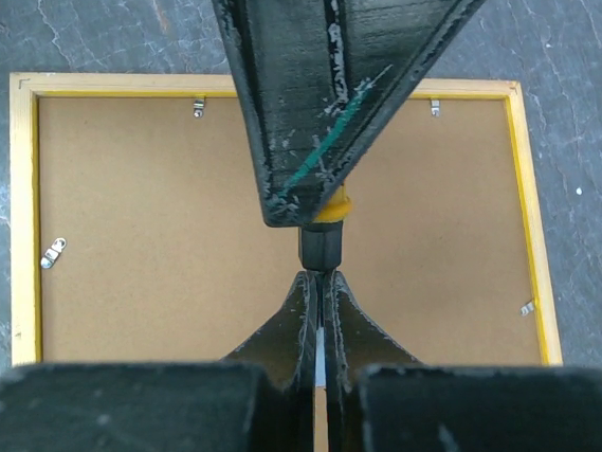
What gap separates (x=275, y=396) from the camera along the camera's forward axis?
0.141 ft

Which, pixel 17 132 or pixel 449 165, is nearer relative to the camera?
pixel 17 132

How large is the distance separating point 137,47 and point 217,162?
119 millimetres

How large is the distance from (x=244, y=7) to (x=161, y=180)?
295 millimetres

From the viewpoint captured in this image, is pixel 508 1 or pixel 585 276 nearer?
pixel 585 276

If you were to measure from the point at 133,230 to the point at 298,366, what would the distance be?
31.0 cm

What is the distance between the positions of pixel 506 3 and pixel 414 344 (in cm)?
36.3

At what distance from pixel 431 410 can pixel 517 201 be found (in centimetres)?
44.7

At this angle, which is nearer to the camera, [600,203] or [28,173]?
[28,173]

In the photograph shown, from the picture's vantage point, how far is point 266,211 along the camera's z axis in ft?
0.389

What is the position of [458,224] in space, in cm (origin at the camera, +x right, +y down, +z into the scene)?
(14.6, -0.1, 41.5)

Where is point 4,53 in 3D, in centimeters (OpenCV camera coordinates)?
(-23.0, -13.4, 36.8)

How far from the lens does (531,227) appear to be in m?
0.420

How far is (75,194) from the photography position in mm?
354

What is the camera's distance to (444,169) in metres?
0.420

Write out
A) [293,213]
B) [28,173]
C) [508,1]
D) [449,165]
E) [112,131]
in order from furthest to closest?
[508,1] > [449,165] > [112,131] > [28,173] > [293,213]

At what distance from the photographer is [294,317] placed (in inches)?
3.97

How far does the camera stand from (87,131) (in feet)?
1.188

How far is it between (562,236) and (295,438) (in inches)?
18.18

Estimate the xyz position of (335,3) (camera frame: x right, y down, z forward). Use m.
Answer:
(0.007, -0.045, 0.091)

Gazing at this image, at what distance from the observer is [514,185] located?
0.431 metres

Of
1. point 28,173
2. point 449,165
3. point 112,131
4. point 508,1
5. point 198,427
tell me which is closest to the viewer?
point 198,427

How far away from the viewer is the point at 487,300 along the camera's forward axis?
1.347 ft
